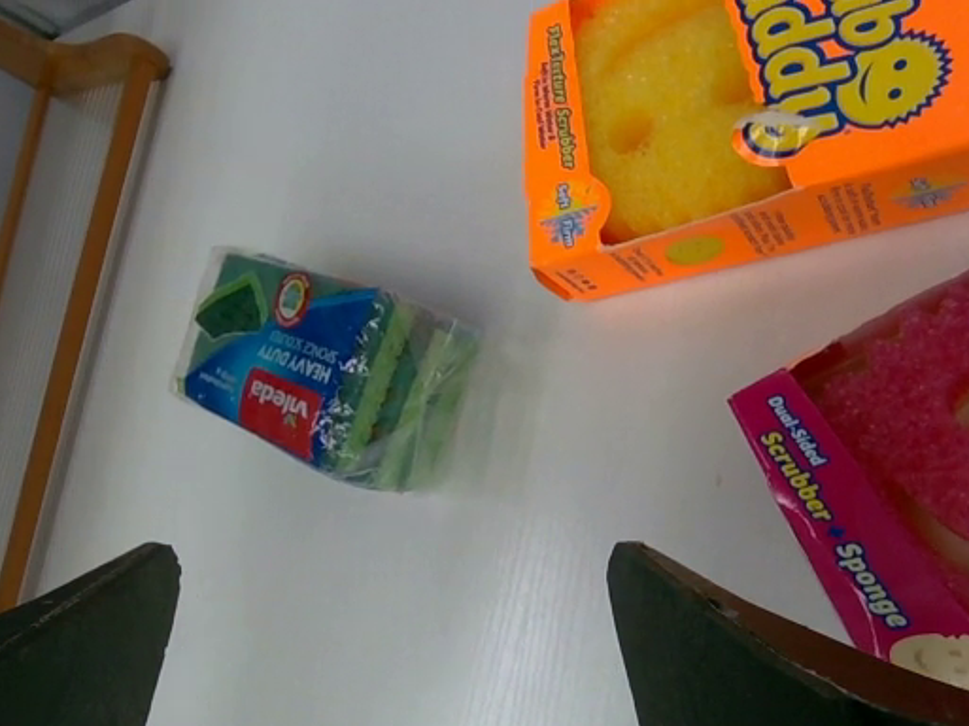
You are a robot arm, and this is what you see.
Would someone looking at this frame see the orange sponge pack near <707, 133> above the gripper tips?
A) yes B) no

A

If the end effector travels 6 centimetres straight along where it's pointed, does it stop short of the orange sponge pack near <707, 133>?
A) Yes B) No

A

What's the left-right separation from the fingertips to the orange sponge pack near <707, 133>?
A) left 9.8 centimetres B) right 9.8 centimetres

B

